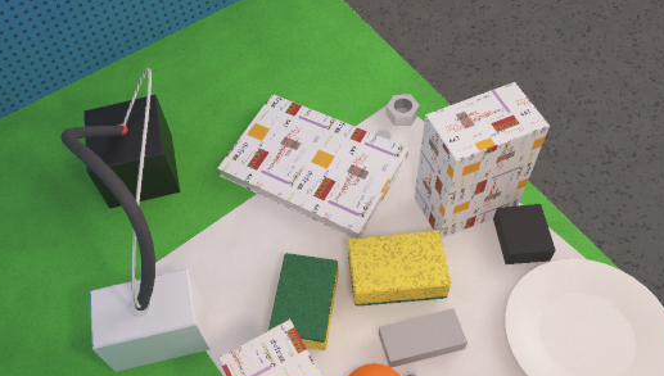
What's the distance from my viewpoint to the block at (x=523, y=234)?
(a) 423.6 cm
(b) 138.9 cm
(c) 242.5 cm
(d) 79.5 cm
(d) 79.5 cm

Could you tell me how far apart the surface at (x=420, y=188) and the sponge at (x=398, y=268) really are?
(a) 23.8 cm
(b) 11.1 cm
(b) 11.1 cm

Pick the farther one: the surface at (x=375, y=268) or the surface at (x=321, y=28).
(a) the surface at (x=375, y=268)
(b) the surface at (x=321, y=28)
(b) the surface at (x=321, y=28)

